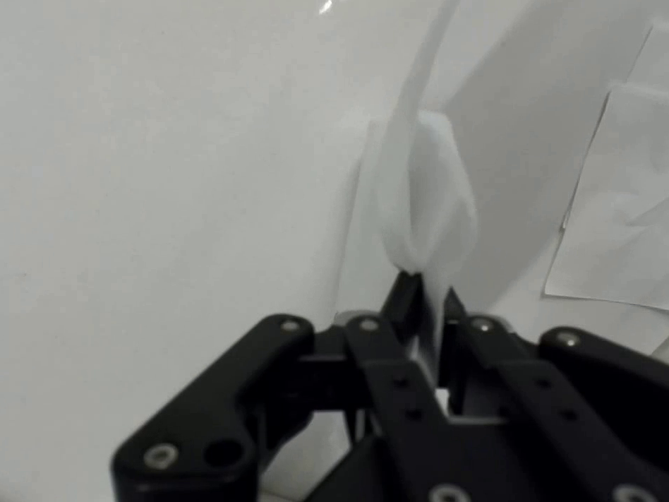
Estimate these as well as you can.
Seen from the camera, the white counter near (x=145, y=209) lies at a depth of 0.253 metres.
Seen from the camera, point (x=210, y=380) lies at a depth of 0.104 metres.
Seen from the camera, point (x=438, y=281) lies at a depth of 0.158 metres.
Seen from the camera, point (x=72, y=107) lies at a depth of 0.232 metres.
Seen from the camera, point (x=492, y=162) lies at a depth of 0.287 metres.
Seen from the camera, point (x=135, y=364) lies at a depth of 0.276 metres.
